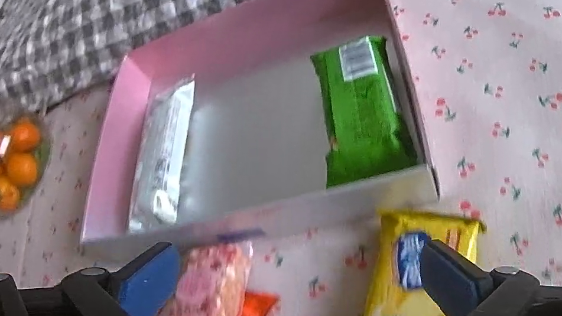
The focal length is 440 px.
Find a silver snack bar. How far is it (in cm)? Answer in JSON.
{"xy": [164, 155], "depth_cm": 32.0}
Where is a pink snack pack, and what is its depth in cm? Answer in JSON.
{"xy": [211, 299], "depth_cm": 22.6}
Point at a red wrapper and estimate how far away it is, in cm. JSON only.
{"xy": [257, 315], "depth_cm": 24.8}
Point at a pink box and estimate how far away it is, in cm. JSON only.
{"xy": [253, 28], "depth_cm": 37.8}
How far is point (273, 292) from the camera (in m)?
0.26
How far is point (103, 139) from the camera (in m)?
0.34
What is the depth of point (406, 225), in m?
0.23
